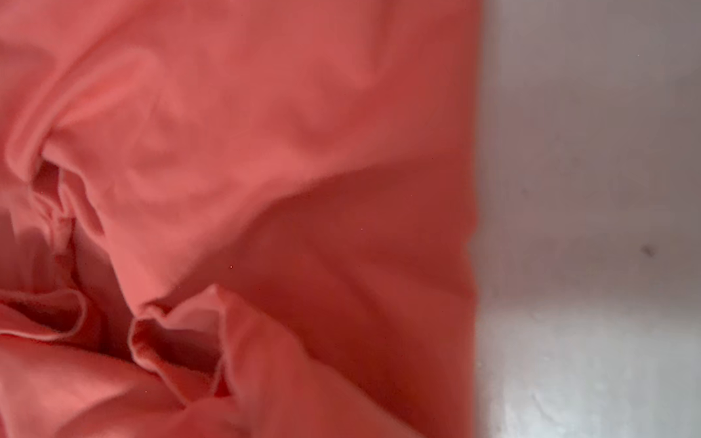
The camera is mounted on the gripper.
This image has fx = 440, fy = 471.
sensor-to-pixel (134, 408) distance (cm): 13.3
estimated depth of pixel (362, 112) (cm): 10.9
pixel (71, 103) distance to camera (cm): 12.3
